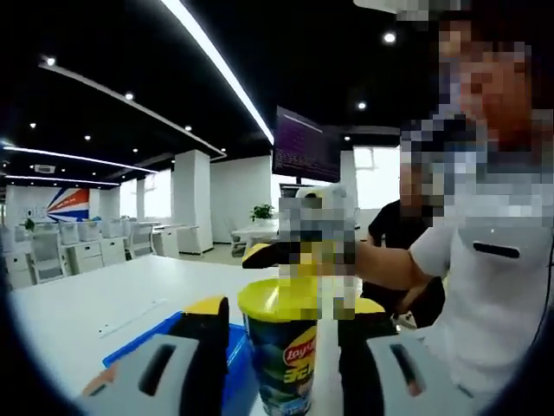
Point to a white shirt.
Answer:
[493,286]

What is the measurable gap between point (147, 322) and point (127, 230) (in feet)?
7.803

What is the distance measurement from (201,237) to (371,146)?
495.6 centimetres

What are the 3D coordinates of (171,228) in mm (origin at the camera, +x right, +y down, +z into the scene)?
(-1944, 299, 2759)

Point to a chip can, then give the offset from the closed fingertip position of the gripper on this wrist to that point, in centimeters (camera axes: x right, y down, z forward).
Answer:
(281, 351), offset (0.2, 5.7, -1.5)

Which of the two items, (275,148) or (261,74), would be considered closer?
(275,148)

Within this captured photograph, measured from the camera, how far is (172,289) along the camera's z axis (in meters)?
0.542

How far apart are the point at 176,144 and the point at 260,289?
16.226 ft

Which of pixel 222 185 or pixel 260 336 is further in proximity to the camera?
pixel 222 185

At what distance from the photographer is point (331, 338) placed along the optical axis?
0.311 metres

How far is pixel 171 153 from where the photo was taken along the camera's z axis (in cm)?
437.7

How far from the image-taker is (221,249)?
445.6cm

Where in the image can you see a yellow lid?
(277,299)

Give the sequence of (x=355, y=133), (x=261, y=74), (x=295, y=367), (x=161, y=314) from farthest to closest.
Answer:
(x=355, y=133), (x=261, y=74), (x=161, y=314), (x=295, y=367)

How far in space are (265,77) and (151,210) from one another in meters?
5.373

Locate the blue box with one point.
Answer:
(151,334)

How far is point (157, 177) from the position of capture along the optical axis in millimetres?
4985

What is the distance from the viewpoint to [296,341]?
0.365ft

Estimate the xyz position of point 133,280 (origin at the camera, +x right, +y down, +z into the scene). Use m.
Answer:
(-0.637, 0.295, 0.540)

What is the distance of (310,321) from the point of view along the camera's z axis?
116 millimetres

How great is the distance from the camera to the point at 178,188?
4071 mm
